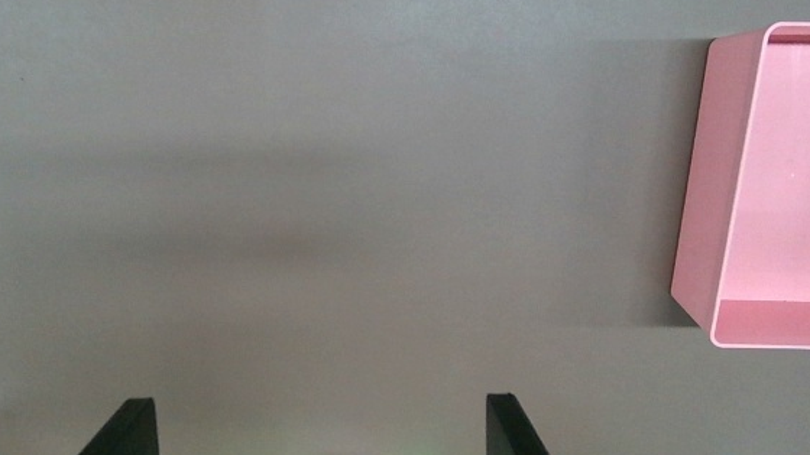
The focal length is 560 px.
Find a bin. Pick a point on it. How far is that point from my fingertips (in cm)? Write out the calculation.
Where the fingertips would meet: pixel (323, 403), depth ≈ 16.4 cm
Bin: pixel (695, 198), depth ≈ 60.8 cm
Ahead = object depth - fingertip depth = 60.8 - 16.4 = 44.4 cm
Right of the fingertips ≈ 37.6 cm
Down from the fingertips ≈ -6.1 cm
Straight-line distance = √(ahead² + right² + down²) = √(44.4² + 37.6² + (-6.1)²) = 58.5 cm
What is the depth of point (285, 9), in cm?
59.8
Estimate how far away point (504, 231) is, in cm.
64.9
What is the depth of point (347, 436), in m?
0.720
